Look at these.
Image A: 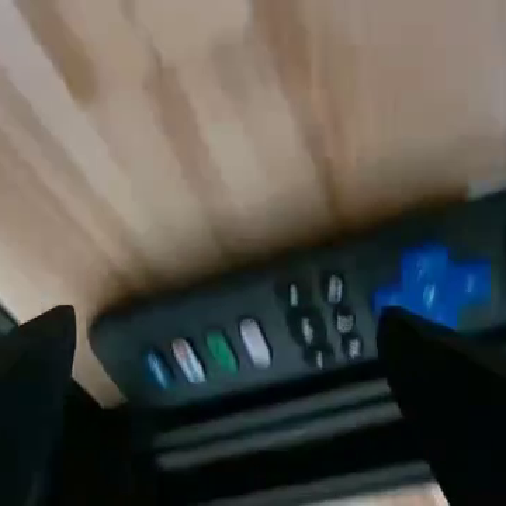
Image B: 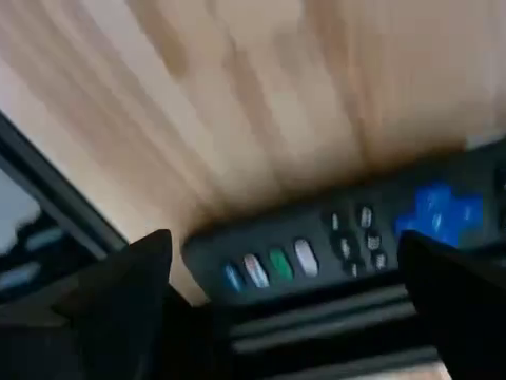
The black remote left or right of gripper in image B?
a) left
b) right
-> b
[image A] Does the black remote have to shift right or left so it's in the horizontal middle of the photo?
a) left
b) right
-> a
